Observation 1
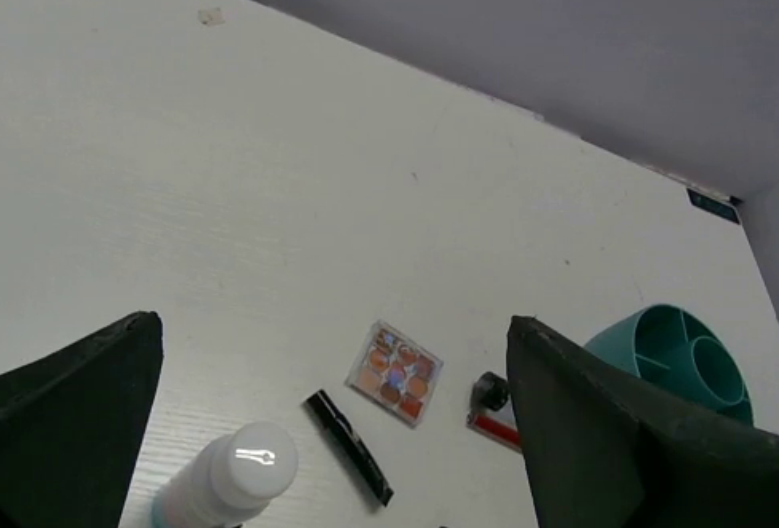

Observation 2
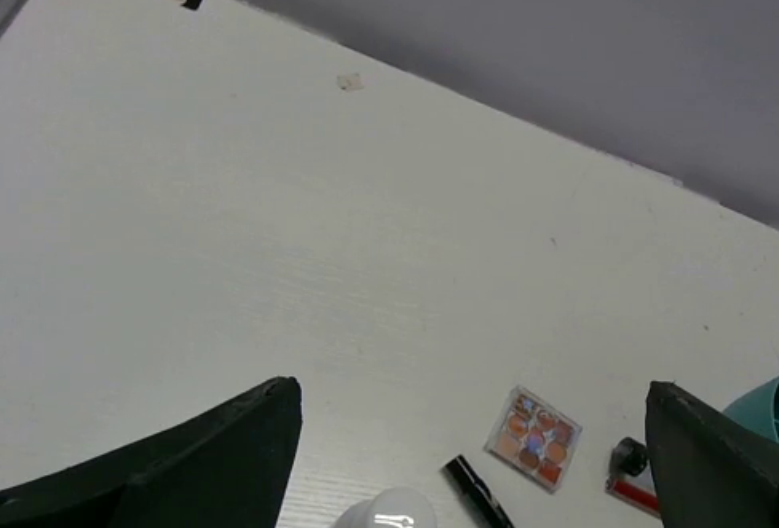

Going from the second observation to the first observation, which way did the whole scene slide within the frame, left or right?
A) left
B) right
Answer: A
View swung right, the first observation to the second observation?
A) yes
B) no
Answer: B
